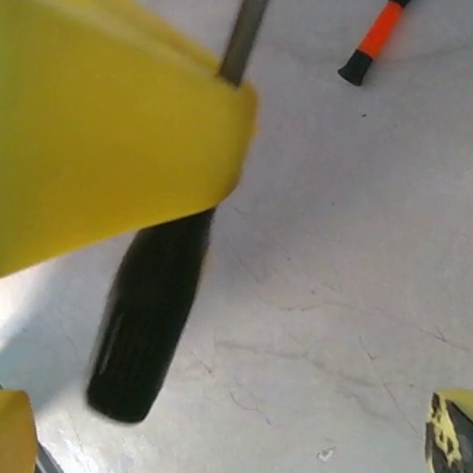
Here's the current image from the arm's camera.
claw alignment to the small orange-and-black screwdriver at pixel (395, 8) (cm) ... right by 9.5; up by 3.0
the small orange-and-black screwdriver at pixel (395, 8) depth along approach from fingertips (cm) ... 26.8
